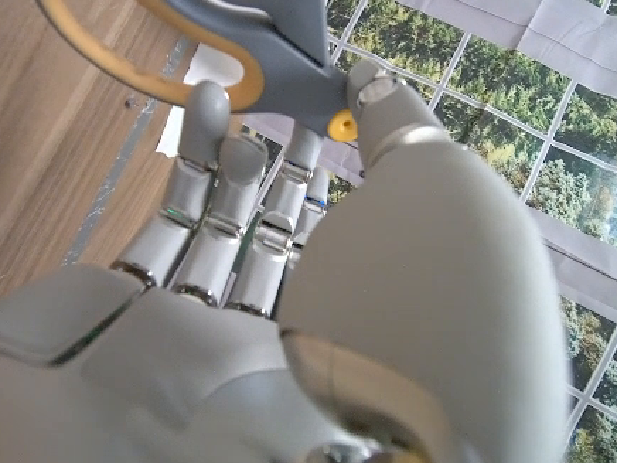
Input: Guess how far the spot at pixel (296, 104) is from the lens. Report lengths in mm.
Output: 121 mm
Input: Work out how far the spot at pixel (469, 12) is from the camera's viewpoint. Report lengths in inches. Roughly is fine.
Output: 24 in
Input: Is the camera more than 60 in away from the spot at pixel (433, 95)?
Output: no
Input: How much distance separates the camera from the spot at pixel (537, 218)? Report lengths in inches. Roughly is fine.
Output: 21 in
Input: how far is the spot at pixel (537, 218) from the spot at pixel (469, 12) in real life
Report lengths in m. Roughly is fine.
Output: 0.37 m
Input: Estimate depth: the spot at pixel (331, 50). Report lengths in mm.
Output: 604 mm
